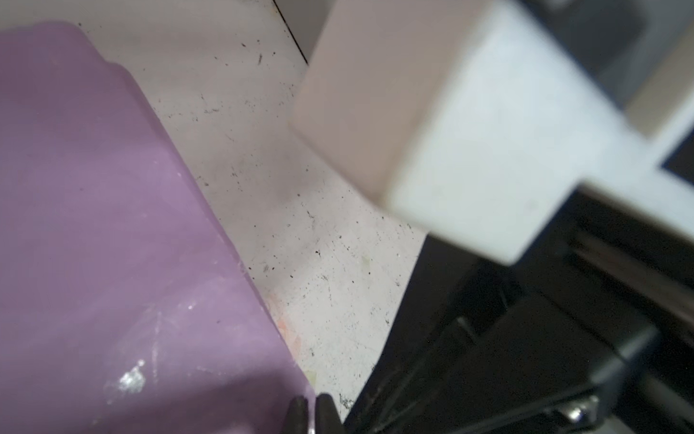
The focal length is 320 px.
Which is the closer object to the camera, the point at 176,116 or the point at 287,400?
the point at 287,400

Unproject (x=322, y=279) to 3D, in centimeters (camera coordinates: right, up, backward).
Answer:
(-1.8, -4.0, -21.8)

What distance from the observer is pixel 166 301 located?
0.077 m

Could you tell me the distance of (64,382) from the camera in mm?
59

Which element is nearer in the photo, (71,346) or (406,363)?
(71,346)

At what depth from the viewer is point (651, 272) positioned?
8.1cm

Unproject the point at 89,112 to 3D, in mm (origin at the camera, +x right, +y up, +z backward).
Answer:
(-66, 25, -77)

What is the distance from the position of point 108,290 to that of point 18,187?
28 millimetres

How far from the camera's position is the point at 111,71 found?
0.082 metres

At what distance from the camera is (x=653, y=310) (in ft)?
0.263

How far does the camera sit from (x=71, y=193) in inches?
2.74

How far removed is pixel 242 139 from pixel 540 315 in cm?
18.5

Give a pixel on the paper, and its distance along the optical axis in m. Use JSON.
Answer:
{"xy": [38, 254], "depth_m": 0.062}

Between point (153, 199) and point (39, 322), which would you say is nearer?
point (39, 322)

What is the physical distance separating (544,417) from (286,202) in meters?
0.167

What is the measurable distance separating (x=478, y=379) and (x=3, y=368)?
0.345 feet

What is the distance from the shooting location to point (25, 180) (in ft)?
0.210

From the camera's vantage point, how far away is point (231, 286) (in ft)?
0.296
